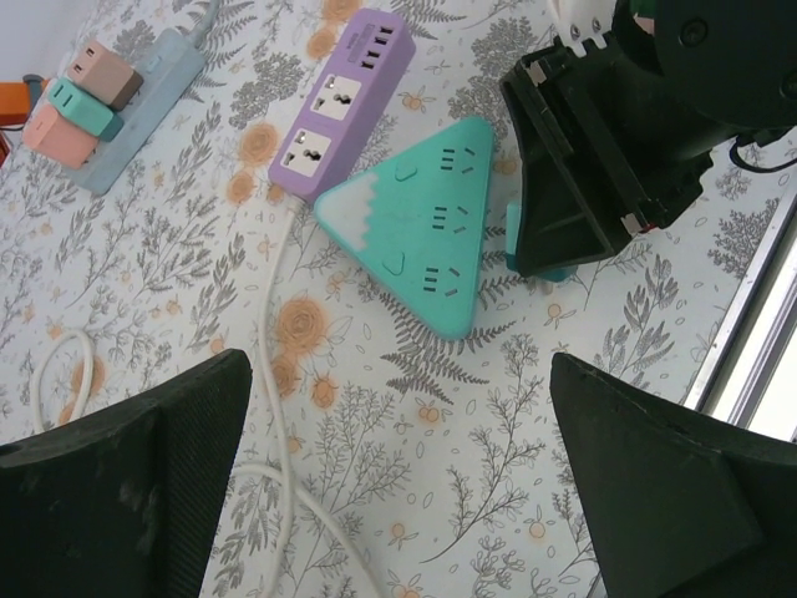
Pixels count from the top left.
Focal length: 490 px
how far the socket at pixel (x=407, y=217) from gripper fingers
19.1 centimetres
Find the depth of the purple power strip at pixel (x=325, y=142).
37.1 centimetres
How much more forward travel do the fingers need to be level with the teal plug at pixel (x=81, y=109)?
31.4 centimetres
